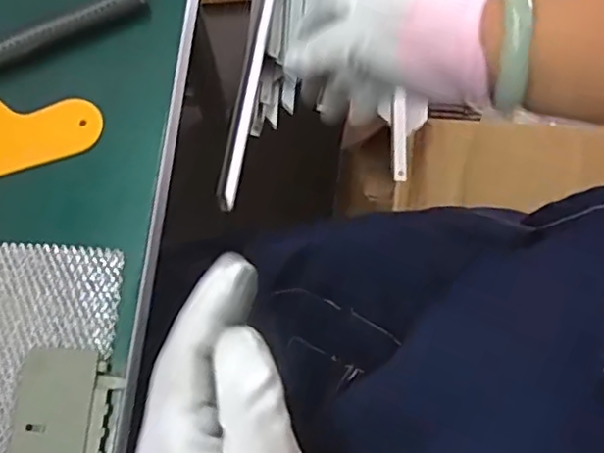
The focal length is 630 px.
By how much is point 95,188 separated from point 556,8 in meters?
0.278

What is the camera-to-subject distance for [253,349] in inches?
8.79

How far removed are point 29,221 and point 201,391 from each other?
19.7 centimetres

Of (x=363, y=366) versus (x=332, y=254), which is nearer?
(x=363, y=366)

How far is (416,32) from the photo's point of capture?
0.364 meters

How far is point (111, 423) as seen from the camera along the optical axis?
336 mm

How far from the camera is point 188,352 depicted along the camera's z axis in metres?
0.226

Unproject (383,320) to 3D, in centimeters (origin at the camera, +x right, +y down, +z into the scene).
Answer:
(4.6, 5.3, 35.8)

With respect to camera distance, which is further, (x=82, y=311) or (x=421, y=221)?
(x=421, y=221)

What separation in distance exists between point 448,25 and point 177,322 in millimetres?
230

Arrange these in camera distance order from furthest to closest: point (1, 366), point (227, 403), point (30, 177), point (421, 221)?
point (421, 221) > point (30, 177) > point (1, 366) > point (227, 403)

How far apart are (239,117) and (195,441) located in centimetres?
37.4

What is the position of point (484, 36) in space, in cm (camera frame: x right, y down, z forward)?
(10.0, -10.4, 35.5)

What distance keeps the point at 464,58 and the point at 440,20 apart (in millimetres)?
26

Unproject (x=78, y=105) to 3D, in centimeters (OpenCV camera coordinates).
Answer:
(-14.1, -7.7, 39.8)

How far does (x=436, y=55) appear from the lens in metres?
0.364

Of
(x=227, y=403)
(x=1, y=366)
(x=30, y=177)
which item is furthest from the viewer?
(x=30, y=177)

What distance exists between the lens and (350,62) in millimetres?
381

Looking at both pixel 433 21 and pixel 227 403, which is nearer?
pixel 227 403

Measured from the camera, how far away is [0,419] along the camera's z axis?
1.097 ft

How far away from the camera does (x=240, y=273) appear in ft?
0.816

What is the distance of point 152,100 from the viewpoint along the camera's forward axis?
41.0cm

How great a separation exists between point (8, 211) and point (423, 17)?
26.6 cm
